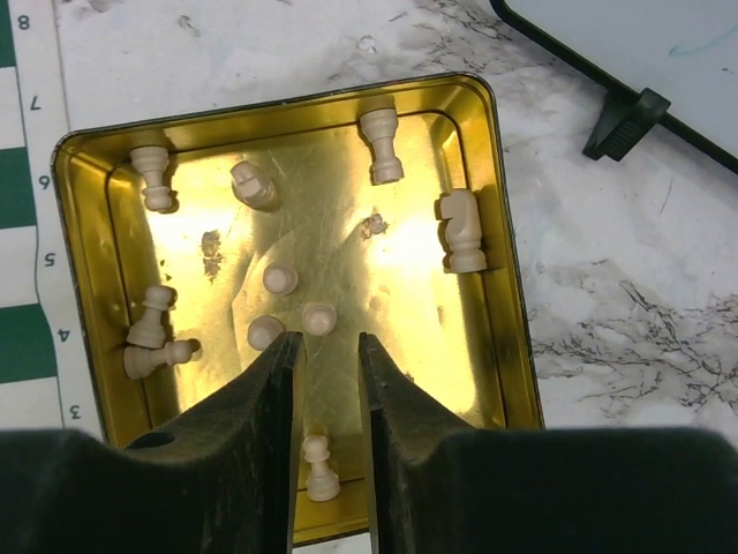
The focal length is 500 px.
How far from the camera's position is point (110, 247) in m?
0.213

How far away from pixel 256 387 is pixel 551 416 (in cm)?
20.1

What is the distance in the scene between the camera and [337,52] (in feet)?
0.788

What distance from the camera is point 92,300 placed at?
0.609ft

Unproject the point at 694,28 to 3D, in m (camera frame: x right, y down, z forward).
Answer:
(0.130, -0.100, 0.205)

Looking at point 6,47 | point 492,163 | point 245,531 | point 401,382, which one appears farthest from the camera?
point 6,47

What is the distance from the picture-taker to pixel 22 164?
8.87 inches

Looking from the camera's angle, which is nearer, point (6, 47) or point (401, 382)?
point (401, 382)

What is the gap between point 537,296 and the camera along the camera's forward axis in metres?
0.254

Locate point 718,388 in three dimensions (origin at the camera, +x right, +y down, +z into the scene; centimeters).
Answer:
(18.1, 5.8, 26.5)

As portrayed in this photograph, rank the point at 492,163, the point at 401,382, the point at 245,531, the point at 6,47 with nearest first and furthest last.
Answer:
the point at 245,531, the point at 401,382, the point at 492,163, the point at 6,47

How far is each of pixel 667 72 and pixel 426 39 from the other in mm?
107

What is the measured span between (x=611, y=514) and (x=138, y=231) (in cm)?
23.5

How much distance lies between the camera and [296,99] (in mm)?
186

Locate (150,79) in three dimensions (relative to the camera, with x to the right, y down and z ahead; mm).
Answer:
(-103, -93, 231)

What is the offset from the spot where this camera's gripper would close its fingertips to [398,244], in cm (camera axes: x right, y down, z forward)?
(2.6, -3.5, 9.4)

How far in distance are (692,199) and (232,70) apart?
0.238 m

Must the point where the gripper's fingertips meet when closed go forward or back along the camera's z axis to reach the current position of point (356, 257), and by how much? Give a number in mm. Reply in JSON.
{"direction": "forward", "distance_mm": 92}

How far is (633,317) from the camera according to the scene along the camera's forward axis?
0.259 m

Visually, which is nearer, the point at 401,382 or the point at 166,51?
the point at 401,382

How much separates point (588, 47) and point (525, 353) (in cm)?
13.7

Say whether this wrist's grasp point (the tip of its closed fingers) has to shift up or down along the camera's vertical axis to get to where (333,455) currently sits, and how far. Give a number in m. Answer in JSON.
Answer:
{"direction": "down", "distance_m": 0.067}

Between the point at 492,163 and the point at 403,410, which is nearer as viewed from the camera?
the point at 403,410

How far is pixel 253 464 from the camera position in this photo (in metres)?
0.073

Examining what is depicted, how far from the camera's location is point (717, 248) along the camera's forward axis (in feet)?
0.861

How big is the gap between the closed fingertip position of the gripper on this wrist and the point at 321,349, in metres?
0.093

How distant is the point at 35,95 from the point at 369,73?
0.158m
